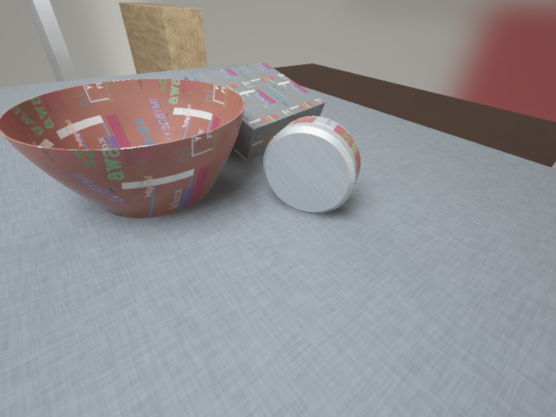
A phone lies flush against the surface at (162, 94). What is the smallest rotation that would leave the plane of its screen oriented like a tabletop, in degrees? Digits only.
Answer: 71
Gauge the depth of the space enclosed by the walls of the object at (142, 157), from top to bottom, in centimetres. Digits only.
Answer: 8.2
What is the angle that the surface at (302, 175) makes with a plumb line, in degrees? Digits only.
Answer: 0
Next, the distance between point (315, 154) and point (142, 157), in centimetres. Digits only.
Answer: 12.8
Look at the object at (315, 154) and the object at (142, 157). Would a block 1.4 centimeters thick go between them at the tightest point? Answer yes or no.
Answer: yes
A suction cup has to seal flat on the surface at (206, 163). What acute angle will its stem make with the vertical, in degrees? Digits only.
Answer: 67
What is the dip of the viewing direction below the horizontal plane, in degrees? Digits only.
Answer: 37
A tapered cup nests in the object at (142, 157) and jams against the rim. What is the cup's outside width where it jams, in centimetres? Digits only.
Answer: 19.1
